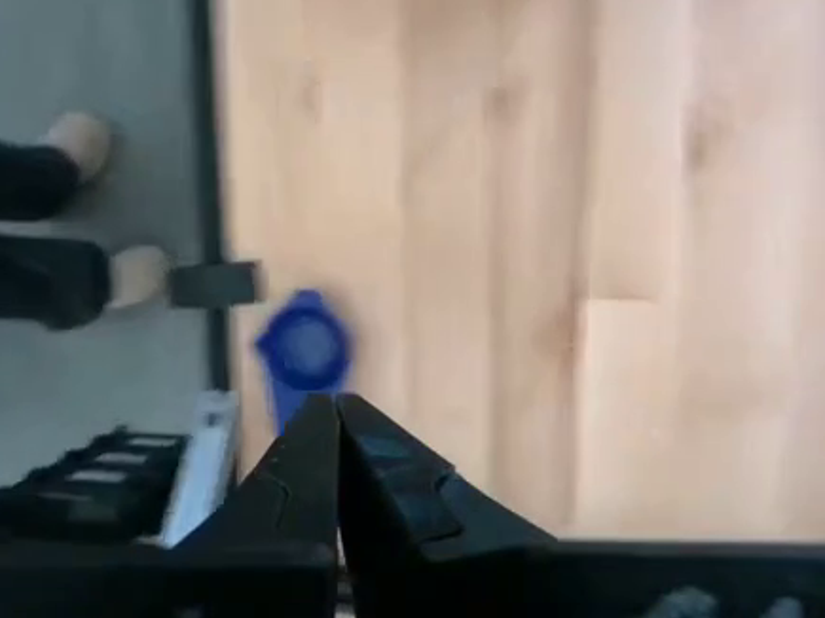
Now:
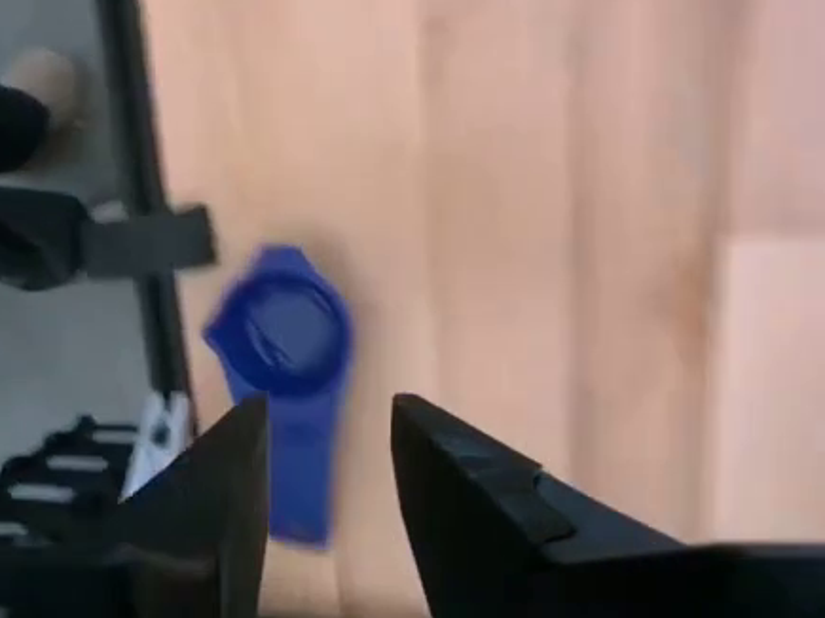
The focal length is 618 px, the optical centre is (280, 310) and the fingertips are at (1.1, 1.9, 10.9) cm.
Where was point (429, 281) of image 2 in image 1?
[403, 319]
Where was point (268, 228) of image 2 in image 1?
[300, 279]
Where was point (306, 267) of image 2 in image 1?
[321, 305]
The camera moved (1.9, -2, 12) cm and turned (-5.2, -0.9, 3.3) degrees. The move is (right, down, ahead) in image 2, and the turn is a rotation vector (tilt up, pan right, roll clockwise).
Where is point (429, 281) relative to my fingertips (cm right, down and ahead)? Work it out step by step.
In image 1: (403, 319)
Lens distortion: small
Without the rotation = (403, 319) rotated by (5.2, 0.9, -3.3) degrees = (412, 255)
Shift in y = 255 - 281 = -26 px
Pixels from centre = 255 - 310 = -55 px
Depth = (focal length * move down - pixels from centre * move ahead) / shift = (618 * (-2) - (-55) * 12) / (-26) = (-1236 - (-660)) / (-26) = -576 / (-26) = 22.2 cm
Right of the camera = (x - centre x) * depth / focal length = (429 - 280) * 22.2 / 618 = 5.4 cm
Down from the camera = (y - centre y) * depth / focal length = (281 - 310) * 22.2 / 618 = -1.0 cm
Offset = (right, down, depth) - fingertips = (5.4, -1.0, 22.2) - (1.1, 1.9, 10.9) = (4.3, -2.9, 11.3) cm
Between the fingers? no
